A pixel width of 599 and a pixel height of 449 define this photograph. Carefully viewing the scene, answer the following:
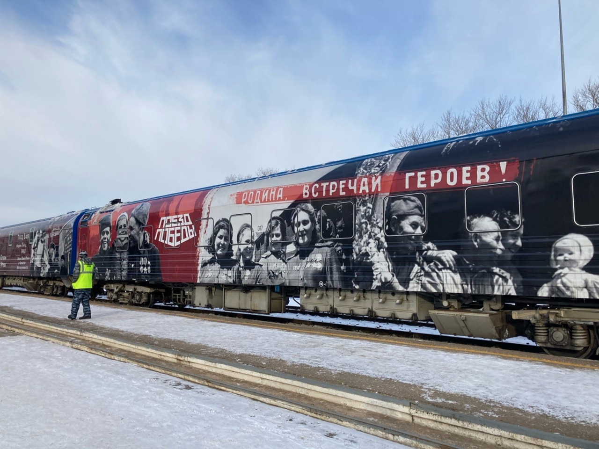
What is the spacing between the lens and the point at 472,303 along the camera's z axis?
816 centimetres

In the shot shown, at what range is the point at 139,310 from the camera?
13578mm

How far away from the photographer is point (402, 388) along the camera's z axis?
15.9 feet

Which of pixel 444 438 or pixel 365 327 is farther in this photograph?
pixel 365 327

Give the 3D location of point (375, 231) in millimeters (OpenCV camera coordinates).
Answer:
(1485, 143, 8781)

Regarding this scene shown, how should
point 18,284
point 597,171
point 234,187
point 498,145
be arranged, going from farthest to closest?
1. point 18,284
2. point 234,187
3. point 498,145
4. point 597,171

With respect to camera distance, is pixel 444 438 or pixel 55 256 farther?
pixel 55 256

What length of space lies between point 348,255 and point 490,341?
3263 mm

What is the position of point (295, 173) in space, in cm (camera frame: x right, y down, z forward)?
(-10, -124, 1083)

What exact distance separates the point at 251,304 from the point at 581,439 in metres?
8.91

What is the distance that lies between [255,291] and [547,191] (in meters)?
7.24

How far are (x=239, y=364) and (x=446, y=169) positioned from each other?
15.9 feet

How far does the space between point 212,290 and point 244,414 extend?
865 centimetres

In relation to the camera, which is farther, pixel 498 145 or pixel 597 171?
pixel 498 145

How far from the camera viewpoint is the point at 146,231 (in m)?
14.6

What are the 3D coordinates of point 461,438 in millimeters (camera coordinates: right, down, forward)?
(1419, 1870, 3912)

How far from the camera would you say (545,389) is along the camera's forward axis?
4.72 m

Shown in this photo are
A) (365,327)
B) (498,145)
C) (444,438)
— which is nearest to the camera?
(444,438)

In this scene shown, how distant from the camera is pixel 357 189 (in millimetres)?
9219

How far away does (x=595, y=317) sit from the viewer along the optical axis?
6.36 meters

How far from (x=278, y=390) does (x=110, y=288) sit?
43.7 feet

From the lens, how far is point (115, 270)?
52.1ft

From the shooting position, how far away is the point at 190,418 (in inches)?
169
